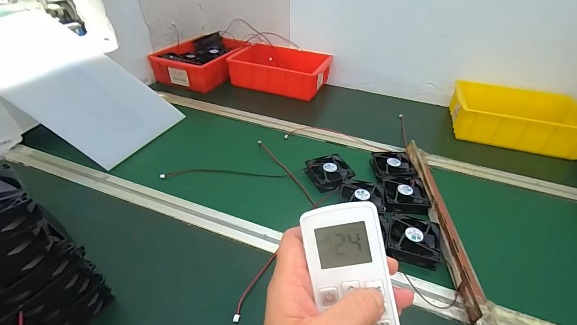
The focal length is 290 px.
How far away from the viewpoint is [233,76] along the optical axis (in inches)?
36.53

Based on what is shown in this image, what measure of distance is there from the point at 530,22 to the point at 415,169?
51.7cm

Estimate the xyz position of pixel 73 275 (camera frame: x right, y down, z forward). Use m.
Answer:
(-0.241, 0.128, 0.335)

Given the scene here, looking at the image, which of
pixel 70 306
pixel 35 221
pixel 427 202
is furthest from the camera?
pixel 427 202

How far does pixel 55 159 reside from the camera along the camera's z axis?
0.662 m

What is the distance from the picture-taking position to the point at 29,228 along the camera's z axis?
0.282m

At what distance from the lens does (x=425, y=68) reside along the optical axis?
0.886m

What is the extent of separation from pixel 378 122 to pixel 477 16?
39.7cm

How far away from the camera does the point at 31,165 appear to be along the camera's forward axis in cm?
62.9

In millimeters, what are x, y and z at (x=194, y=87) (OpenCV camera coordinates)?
(-283, -229, 899)

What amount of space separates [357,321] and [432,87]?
901mm

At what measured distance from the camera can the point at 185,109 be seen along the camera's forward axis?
0.802 m

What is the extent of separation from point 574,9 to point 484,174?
45.8 cm

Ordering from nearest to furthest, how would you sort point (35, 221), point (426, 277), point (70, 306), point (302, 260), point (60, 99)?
point (302, 260) < point (35, 221) < point (70, 306) < point (426, 277) < point (60, 99)

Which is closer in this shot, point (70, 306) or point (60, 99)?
point (70, 306)

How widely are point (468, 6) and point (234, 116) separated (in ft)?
2.288

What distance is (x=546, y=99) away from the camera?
71.5cm

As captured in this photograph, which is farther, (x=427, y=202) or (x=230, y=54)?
(x=230, y=54)

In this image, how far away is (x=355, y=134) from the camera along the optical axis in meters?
1.023

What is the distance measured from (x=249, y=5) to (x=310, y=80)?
0.363 metres

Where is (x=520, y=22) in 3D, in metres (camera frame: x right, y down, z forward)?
(0.597, -0.358, 0.722)

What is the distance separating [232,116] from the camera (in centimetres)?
78.7
